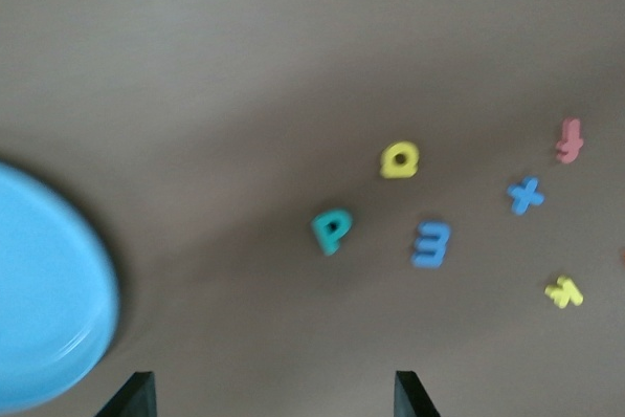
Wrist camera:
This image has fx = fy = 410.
The blue plate seen at (26, 297): left or right of the hand?
A. right B. left
B

What distance separates the blue plate seen at (26, 297) from the camera?
A. 48.2cm B. 29.7cm C. 78.1cm
B

